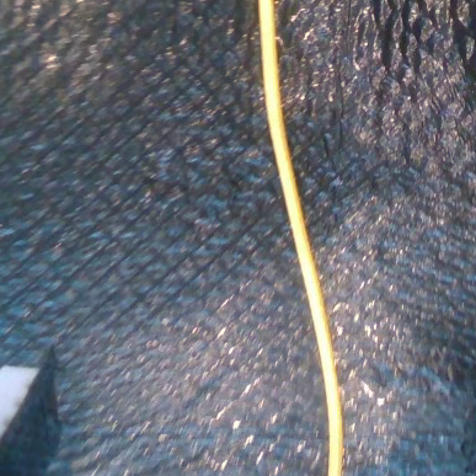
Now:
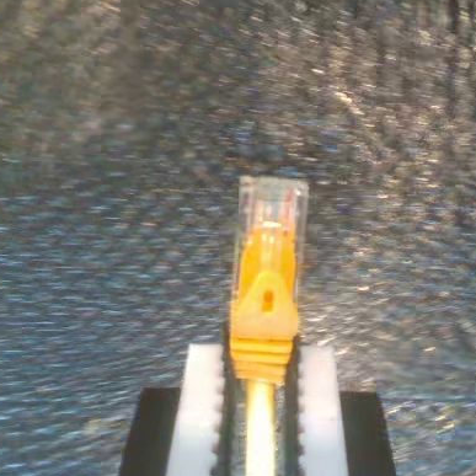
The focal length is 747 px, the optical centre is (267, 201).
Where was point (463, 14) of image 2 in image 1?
[396, 46]
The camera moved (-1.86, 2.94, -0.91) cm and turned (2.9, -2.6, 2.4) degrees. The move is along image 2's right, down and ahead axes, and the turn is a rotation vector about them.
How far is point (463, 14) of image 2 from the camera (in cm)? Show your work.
Same point in image 1: (396, 46)
Lens distortion: small
Without the rotation = (396, 46) rotated by (-2.9, 2.6, -2.4) degrees = (424, 78)
Shift in y = 78 − 14 = 64 px
Pixels from centre = 78 − 201 = -123 px
Depth = (focal length × move down − pixels from centre × move ahead) / shift = (747 × 2.94 − (-123) × (-0.91)) / 64 = (2196.18 − 111.93) / 64 = 2084.25 / 64 = 32.6 cm
